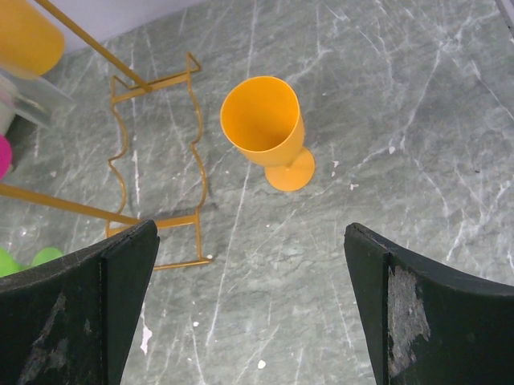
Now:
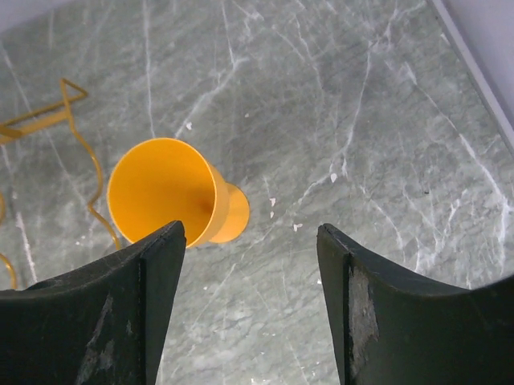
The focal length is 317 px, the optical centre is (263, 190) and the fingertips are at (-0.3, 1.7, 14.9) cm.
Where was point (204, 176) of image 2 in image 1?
[286, 123]
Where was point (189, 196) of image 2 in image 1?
[270, 140]
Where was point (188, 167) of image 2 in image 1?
[276, 110]
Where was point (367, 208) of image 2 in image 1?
[419, 178]
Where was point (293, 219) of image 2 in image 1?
[351, 179]
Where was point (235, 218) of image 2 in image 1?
[301, 173]
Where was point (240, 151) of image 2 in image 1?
[314, 121]
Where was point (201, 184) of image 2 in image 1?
[281, 132]
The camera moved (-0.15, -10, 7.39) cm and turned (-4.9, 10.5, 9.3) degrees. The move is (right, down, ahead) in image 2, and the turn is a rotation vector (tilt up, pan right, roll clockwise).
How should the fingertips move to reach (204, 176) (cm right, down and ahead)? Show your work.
Match in image 1: (286, 123)
Lens distortion: small
Corrected for the turn = (286, 123) rotated by (4.9, -10.5, -9.3) degrees = (214, 95)
Parallax in y = 95 - 176 = -81 px
Pixels from centre = 95 - 190 = -95 px
Depth = (focal length * move down - pixels from centre * move ahead) / parallax = (317 * (-10) - (-95) * 7.39) / (-81) = (-3170 - (-702.05)) / (-81) = -2467.95 / (-81) = 30.5 cm
Right of the camera = (x - centre x) * depth / focal length = (204 - 263) * 30.5 / 317 = -5.7 cm
Down from the camera = (y - centre y) * depth / focal length = (176 - 190) * 30.5 / 317 = -1.3 cm
From the fingertips = (right, down, depth) - fingertips = (-5.7, -1.3, 30.5) - (-0.3, 1.7, 14.9) = (-5.4, -3.0, 15.6) cm
Would the fingertips close on that exact spot? no
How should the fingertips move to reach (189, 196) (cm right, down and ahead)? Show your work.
Match in image 1: (270, 140)
Lens distortion: small
Corrected for the turn = (270, 140) rotated by (4.9, -10.5, -9.3) degrees = (201, 115)
Parallax in y = 115 - 196 = -81 px
Pixels from centre = 115 - 190 = -75 px
Depth = (focal length * move down - pixels from centre * move ahead) / parallax = (317 * (-10) - (-75) * 7.39) / (-81) = (-3170 - (-554.25)) / (-81) = -2615.75 / (-81) = 32.3 cm
Right of the camera = (x - centre x) * depth / focal length = (189 - 263) * 32.3 / 317 = -7.5 cm
Down from the camera = (y - centre y) * depth / focal length = (196 - 190) * 32.3 / 317 = 0.6 cm
From the fingertips = (right, down, depth) - fingertips = (-7.5, 0.6, 32.3) - (-0.3, 1.7, 14.9) = (-7.2, -1.1, 17.4) cm
Would the fingertips close on that exact spot? no
